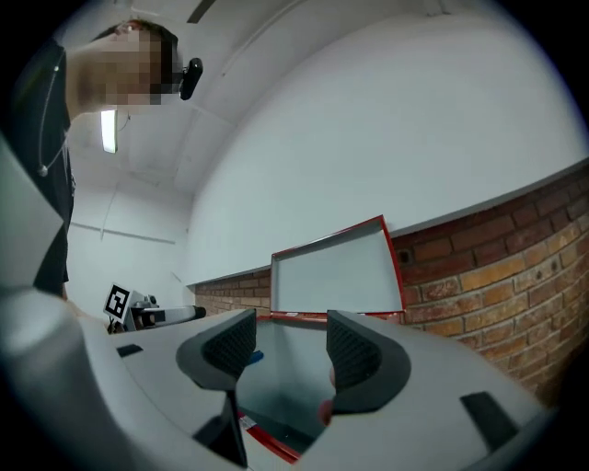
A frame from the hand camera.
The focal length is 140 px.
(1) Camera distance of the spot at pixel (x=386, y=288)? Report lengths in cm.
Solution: 24.5 cm
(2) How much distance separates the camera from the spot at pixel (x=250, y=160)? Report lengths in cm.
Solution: 85.3 cm
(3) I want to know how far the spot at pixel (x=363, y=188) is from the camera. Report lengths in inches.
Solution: 13.6 in
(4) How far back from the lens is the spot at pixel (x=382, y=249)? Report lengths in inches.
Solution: 10.7 in
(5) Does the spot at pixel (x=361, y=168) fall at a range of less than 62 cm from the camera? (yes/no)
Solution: Yes
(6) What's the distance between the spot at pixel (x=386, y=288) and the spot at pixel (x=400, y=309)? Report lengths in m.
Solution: 0.052 m
